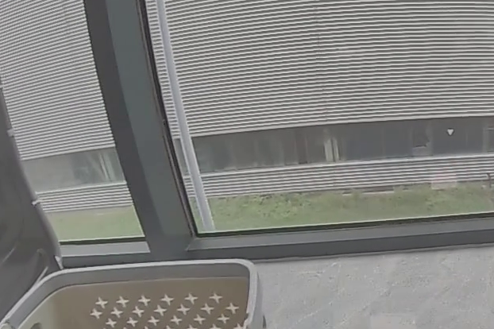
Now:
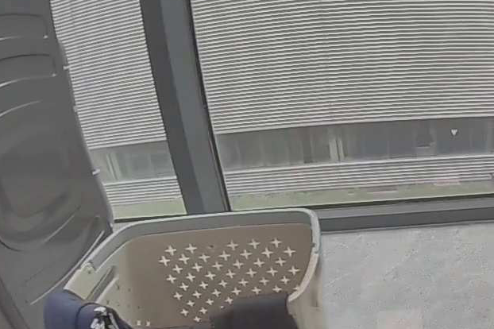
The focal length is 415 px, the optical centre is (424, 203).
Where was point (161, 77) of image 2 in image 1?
[111, 91]
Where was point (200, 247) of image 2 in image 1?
[133, 300]
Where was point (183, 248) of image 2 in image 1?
[114, 300]
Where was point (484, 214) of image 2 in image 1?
[474, 237]
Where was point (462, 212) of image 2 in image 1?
[450, 235]
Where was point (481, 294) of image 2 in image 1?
out of view
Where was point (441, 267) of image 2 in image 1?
[423, 302]
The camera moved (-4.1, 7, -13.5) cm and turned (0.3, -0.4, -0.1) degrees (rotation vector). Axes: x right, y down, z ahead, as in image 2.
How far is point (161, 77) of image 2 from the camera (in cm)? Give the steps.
In image 1: (111, 91)
Lens distortion: too large to triangulate
Depth ≈ 96.6 cm
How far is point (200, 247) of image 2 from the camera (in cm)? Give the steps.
In image 1: (133, 300)
Lens distortion: too large to triangulate
Depth ≈ 67.6 cm
